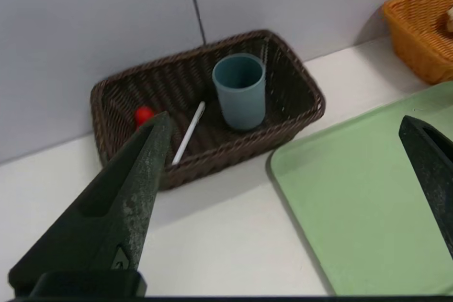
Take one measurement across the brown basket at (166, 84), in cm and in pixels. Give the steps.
Real size ~ 18.7 cm
Endpoints: (184, 52), (226, 167)
Size in the image = sqrt((226 - 184)**2 + (167 - 52)**2) = 122 px
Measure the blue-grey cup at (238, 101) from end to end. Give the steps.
Real size ~ 11.5 cm
Endpoints: (238, 53), (238, 129)
Size in the image = 129 - 53 = 76 px
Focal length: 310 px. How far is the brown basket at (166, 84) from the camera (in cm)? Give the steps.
Distance = focal length * real size / size in the image = 310 * 18.7 / 122 = 47.5 cm
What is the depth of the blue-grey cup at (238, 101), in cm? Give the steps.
Distance = focal length * real size / size in the image = 310 * 11.5 / 76 = 46.9 cm
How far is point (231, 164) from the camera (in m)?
0.47
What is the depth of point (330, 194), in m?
0.44
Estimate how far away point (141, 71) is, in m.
0.46
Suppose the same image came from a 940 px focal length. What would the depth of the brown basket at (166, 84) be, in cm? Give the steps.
Distance = focal length * real size / size in the image = 940 * 18.7 / 122 = 144.1 cm
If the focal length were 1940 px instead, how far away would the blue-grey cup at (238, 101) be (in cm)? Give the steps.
Distance = focal length * real size / size in the image = 1940 * 11.5 / 76 = 293.6 cm
